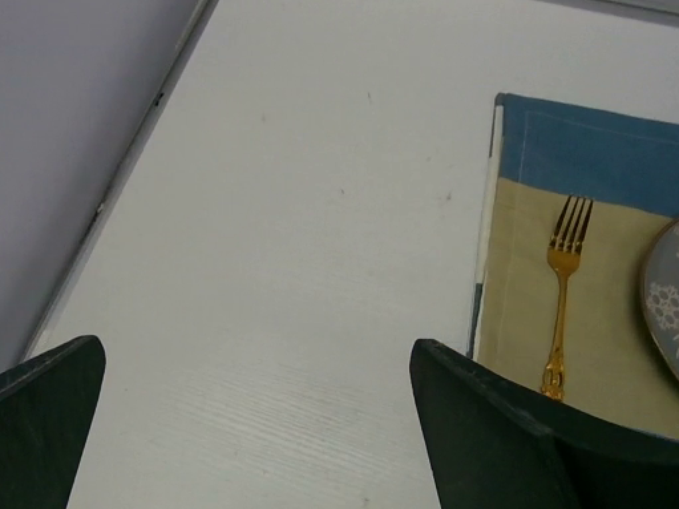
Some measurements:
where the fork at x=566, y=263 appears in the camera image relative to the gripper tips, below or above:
above
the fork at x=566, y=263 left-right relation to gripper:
right
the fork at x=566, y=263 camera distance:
43.3cm
